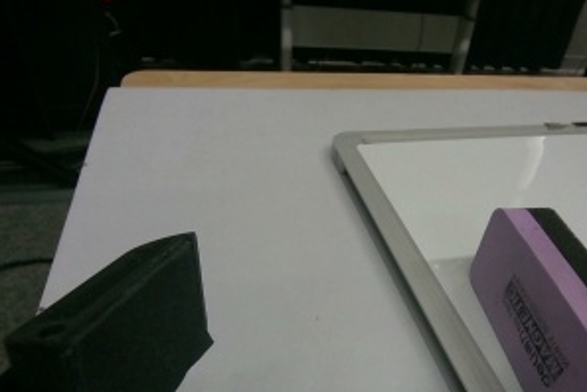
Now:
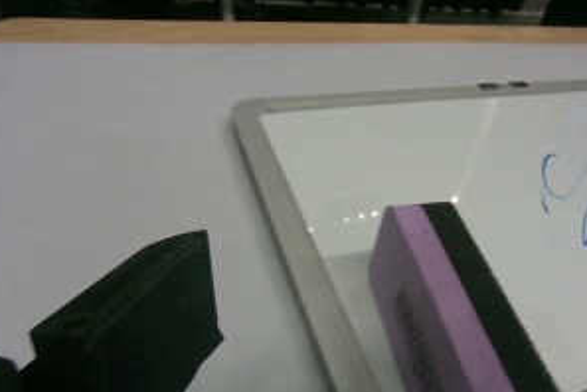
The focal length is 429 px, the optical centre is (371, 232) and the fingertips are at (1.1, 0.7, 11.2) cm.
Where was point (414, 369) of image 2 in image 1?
[526, 348]
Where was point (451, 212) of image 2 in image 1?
[553, 215]
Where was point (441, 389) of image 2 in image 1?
[561, 356]
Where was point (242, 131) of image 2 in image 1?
[344, 158]
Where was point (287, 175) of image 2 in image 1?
[387, 194]
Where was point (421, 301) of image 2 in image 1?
[537, 284]
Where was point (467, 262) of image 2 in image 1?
[574, 253]
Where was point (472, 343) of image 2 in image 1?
out of view
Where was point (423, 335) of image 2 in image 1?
[540, 313]
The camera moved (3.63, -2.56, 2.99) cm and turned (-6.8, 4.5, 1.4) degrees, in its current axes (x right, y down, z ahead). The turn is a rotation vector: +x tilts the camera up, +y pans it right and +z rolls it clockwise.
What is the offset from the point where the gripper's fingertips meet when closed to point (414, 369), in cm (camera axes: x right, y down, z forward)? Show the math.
In image 1: (526, 348)
Lens distortion: small
With the camera's turn undone = (526, 348) rotated by (6.8, -4.5, -1.4) degrees = (488, 289)
Shift in y = 289 - 369 = -80 px
Pixels from centre = 289 - 232 = 57 px
Depth = (focal length * move down - pixels from centre * move ahead) / shift = (429 * (-2.56) - 57 * 2.99) / (-80) = (-1098.24 - 170.43) / (-80) = -1268.67 / (-80) = 15.9 cm
Right of the camera = (x - centre x) * depth / focal length = (414 - 371) * 15.9 / 429 = 1.6 cm
Down from the camera = (y - centre y) * depth / focal length = (369 - 232) * 15.9 / 429 = 5.1 cm
From the fingertips = (right, down, depth) - fingertips = (1.6, 5.1, 15.9) - (1.1, 0.7, 11.2) = (0.5, 4.4, 4.7) cm
Would closing now pinch that exact spot? no
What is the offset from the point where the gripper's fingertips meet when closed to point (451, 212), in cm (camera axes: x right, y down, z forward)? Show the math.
In image 1: (553, 215)
Lens distortion: small
With the camera's turn undone = (553, 215) rotated by (6.8, -4.5, -1.4) degrees = (515, 161)
Shift in x = 515 - 451 = 64 px
Pixels from centre = 515 - 371 = 144 px
Depth = (focal length * move right - pixels from centre * move ahead) / shift = (429 * 3.63 - 144 * 2.99) / 64 = (1557.27 - 430.56) / 64 = 1126.71 / 64 = 17.6 cm
Right of the camera = (x - centre x) * depth / focal length = (451 - 371) * 17.6 / 429 = 3.3 cm
Down from the camera = (y - centre y) * depth / focal length = (212 - 232) * 17.6 / 429 = -0.8 cm
From the fingertips = (right, down, depth) - fingertips = (3.3, -0.8, 17.6) - (1.1, 0.7, 11.2) = (2.2, -1.5, 6.4) cm
Would closing now pinch that exact spot? no
